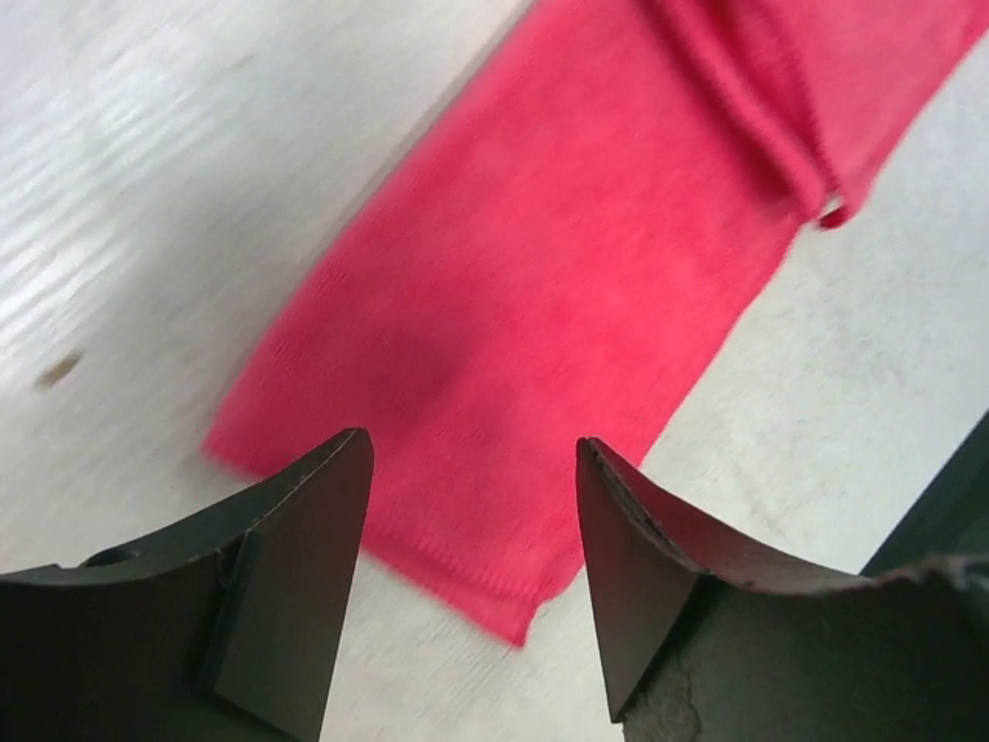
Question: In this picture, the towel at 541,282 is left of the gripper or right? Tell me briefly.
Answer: The towel at 541,282? right.

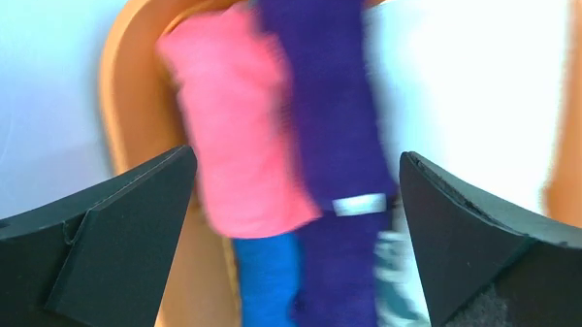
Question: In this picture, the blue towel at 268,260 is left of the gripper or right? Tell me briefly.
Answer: The blue towel at 268,260? left.

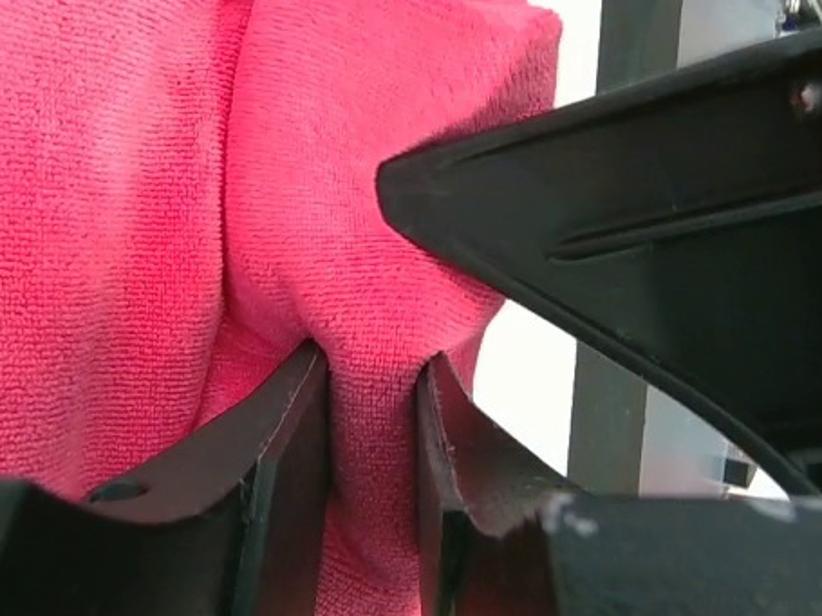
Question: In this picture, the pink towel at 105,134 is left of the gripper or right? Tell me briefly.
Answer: The pink towel at 105,134? left.

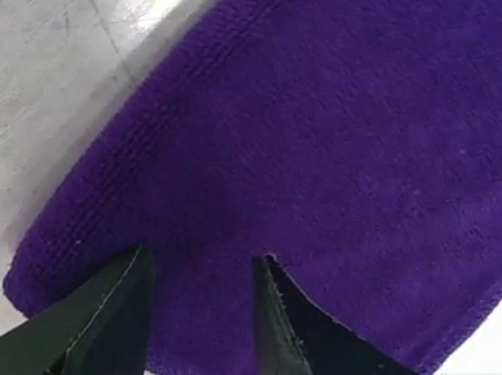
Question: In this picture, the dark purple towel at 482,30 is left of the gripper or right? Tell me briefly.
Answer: The dark purple towel at 482,30? right.

